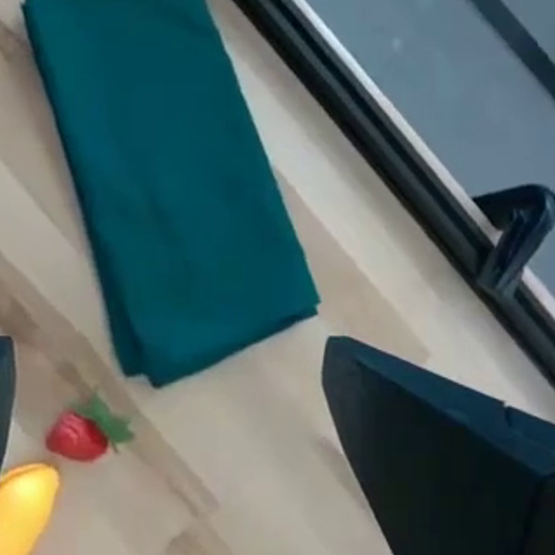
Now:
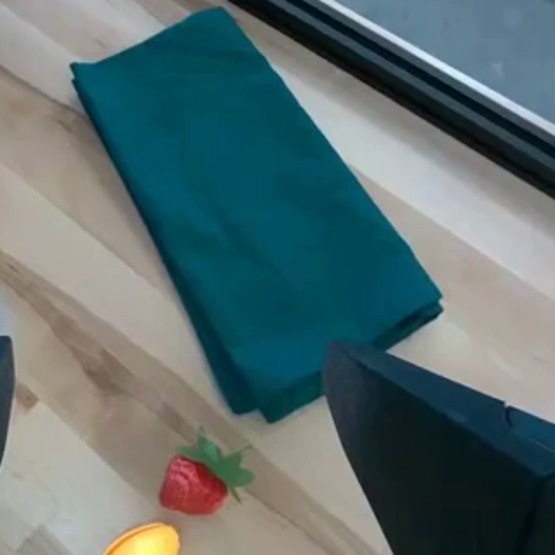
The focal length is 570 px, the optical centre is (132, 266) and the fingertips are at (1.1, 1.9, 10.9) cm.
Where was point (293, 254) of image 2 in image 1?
[206, 240]
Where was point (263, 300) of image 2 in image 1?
[171, 278]
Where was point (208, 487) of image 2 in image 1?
[94, 442]
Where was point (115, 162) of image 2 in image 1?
[55, 111]
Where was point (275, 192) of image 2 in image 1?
[202, 176]
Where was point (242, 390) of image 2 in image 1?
[137, 357]
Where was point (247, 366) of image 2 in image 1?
[146, 337]
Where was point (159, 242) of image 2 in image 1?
[85, 205]
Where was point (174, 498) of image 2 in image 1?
[61, 446]
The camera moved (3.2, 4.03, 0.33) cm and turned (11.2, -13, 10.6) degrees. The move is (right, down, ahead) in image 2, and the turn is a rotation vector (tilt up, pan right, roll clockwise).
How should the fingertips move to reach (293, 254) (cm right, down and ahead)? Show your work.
In image 1: (206, 240)
Lens distortion: small
Without the rotation = (206, 240) rotated by (-11.2, 13, -10.6) degrees = (349, 327)
Shift in y = 327 − 254 = 73 px
Pixels from centre = 327 − 266 = 61 px
Depth = (focal length × move down − pixels from centre × move ahead) / shift = (570 × 4.03 − 61 × 0.33) / 73 = (2297.1 − 20.13) / 73 = 2276.97 / 73 = 31.2 cm
Right of the camera = (x − centre x) × depth / focal length = (293 − 132) × 31.2 / 570 = 8.8 cm
Down from the camera = (y − centre y) × depth / focal length = (254 − 266) × 31.2 / 570 = -0.7 cm
From the fingertips = (right, down, depth) − fingertips = (8.8, -0.7, 31.2) − (1.1, 1.9, 10.9) = (7.7, -2.6, 20.3) cm
Would the fingertips close on that exact spot? no
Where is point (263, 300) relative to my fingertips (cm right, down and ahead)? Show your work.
In image 1: (171, 278)
Lens distortion: small
Without the rotation = (171, 278) rotated by (-11.2, 13, -10.6) degrees = (320, 374)
Shift in y = 374 − 300 = 74 px
Pixels from centre = 374 − 266 = 108 px
Depth = (focal length × move down − pixels from centre × move ahead) / shift = (570 × 4.03 − 108 × 0.33) / 74 = (2297.1 − 35.64) / 74 = 2261.46 / 74 = 30.6 cm
Right of the camera = (x − centre x) × depth / focal length = (263 − 132) × 30.6 / 570 = 7.0 cm
Down from the camera = (y − centre y) × depth / focal length = (300 − 266) × 30.6 / 570 = 1.8 cm
From the fingertips = (right, down, depth) − fingertips = (7.0, 1.8, 30.6) − (1.1, 1.9, 10.9) = (5.9, -0.1, 19.7) cm
Would the fingertips close on that exact spot? no
